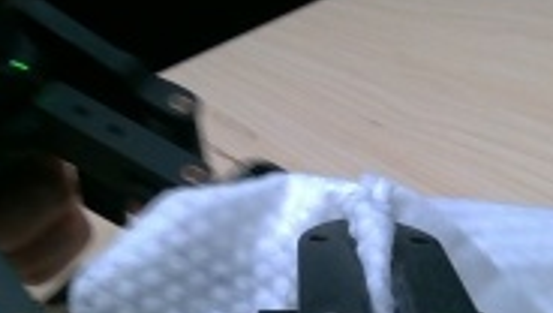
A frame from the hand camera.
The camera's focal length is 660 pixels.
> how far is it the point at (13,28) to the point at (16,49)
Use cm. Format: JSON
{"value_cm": 0.5}
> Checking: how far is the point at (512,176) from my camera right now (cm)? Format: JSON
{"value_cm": 32.3}
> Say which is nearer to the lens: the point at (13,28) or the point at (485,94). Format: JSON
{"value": "point at (13,28)"}
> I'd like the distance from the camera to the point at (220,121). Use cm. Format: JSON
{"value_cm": 46.0}
